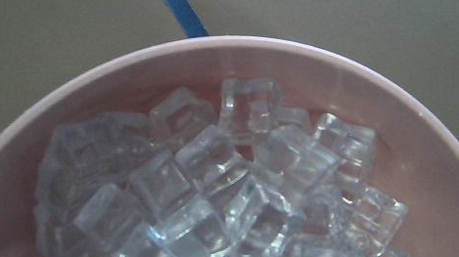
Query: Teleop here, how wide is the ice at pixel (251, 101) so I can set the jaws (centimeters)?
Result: Approximately 2.2cm.
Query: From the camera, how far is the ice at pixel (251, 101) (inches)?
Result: Maybe 7.3in.
